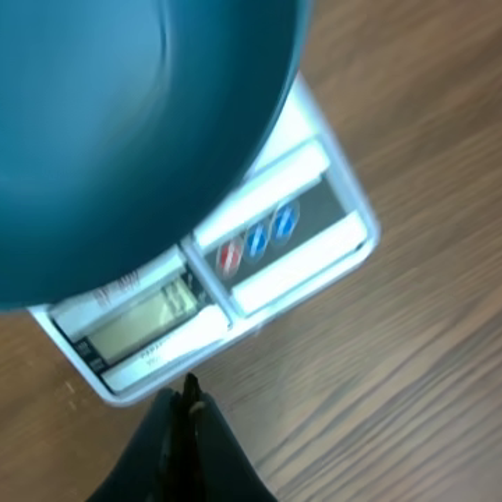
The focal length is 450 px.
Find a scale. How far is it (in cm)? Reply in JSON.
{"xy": [289, 234], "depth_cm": 20.4}
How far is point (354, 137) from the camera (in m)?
0.213
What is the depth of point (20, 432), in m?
0.239
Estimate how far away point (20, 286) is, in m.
0.138
